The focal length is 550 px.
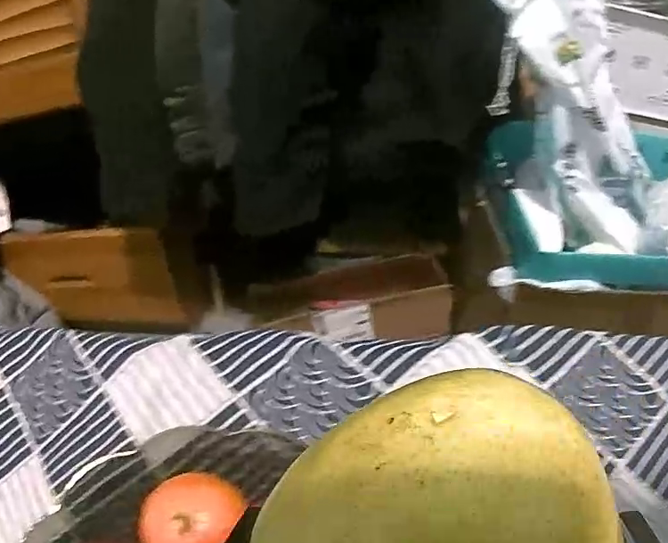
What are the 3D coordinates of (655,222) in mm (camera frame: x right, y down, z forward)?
(355, -68, 539)

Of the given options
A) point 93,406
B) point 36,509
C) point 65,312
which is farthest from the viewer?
point 65,312

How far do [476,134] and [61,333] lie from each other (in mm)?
474

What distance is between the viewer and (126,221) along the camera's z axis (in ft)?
2.586

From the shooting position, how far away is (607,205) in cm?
55.0

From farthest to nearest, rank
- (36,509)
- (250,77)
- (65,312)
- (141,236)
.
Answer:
(65,312), (141,236), (250,77), (36,509)

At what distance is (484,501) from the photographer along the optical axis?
74 millimetres

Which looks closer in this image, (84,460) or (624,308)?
(84,460)

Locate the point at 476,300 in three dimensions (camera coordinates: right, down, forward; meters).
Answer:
(0.176, 0.035, 0.662)

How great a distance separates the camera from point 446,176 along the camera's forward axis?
0.646m

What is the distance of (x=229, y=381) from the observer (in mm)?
362

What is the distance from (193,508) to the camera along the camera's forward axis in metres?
0.256

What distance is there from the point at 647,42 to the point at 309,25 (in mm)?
486

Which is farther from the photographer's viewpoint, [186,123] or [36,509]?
[186,123]

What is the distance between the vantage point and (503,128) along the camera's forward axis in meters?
0.641

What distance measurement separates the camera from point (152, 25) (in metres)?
0.505

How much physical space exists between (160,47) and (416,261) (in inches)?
18.35

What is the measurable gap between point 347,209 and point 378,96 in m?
0.177

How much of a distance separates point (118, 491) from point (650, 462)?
348 millimetres

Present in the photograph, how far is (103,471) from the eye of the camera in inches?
12.38

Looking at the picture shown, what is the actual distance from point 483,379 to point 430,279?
0.673 metres

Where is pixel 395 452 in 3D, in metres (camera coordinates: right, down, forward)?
(0.009, 0.028, 0.082)

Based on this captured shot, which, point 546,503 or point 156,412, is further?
point 156,412
